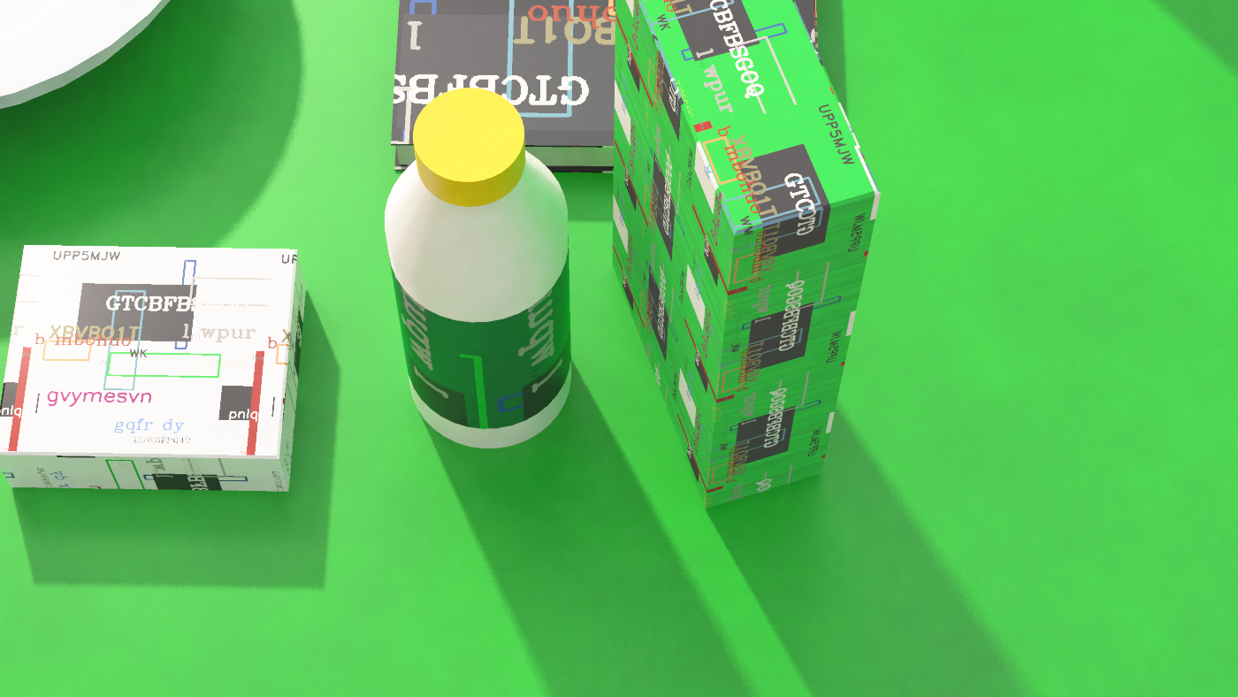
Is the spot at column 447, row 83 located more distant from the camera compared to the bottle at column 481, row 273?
Yep

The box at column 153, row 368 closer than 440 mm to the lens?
Nope

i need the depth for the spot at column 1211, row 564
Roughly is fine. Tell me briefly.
The spot at column 1211, row 564 sits about 725 mm away.

